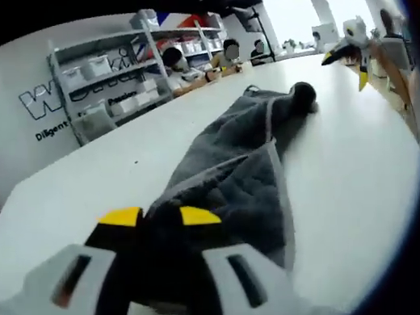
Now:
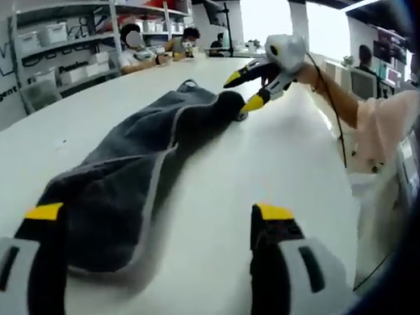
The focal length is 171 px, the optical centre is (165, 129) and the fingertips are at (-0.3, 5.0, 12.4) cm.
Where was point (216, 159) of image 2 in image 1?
[309, 150]
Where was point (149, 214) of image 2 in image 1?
[286, 206]
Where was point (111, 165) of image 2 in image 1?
[225, 169]
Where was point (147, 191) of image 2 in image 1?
[276, 183]
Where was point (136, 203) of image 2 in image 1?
[268, 199]
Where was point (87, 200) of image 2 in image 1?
[216, 211]
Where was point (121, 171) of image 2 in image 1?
[235, 174]
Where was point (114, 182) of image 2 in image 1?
[234, 186]
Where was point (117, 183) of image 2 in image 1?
[237, 186]
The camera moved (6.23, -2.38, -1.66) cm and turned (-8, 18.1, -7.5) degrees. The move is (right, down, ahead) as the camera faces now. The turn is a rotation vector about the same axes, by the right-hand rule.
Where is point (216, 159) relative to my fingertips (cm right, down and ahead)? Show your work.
In image 1: (309, 150)
Lens distortion: too large to triangulate
Depth by eye ≈ 26.5 cm
Right of the camera ≈ 8.1 cm
Down from the camera ≈ 4.8 cm
From the fingertips = (right, down, depth) − fingertips = (8.1, 4.8, 26.5) − (-0.3, 5.0, 12.4) = (8.4, -0.2, 14.1) cm
Between the fingers? no
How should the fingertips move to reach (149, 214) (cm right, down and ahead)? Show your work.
In image 1: (286, 206)
Lens distortion: too large to triangulate
Depth by eye ≈ 14.2 cm
Right of the camera ≈ -1.5 cm
Down from the camera ≈ 7.8 cm
From the fingertips = (right, down, depth) − fingertips = (-1.5, 7.8, 14.2) − (-0.3, 5.0, 12.4) = (-1.2, 2.8, 1.8) cm
Between the fingers? no
